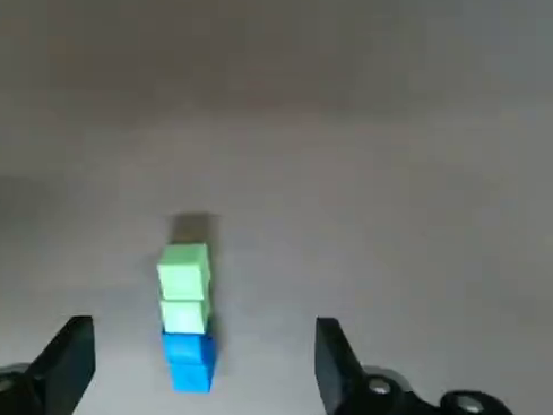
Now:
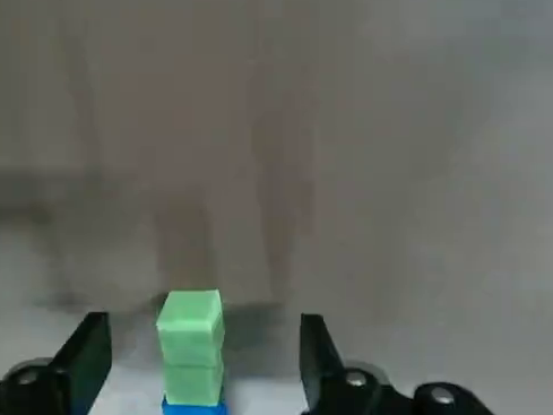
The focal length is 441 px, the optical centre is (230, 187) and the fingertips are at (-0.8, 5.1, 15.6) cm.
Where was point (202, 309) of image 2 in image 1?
[192, 257]
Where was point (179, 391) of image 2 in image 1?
[174, 321]
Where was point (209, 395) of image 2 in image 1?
[198, 324]
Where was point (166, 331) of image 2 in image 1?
[164, 273]
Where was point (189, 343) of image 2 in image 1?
[182, 282]
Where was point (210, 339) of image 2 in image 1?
[199, 278]
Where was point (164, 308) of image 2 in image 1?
[161, 256]
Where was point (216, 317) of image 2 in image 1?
[203, 262]
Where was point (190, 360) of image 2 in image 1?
[183, 295]
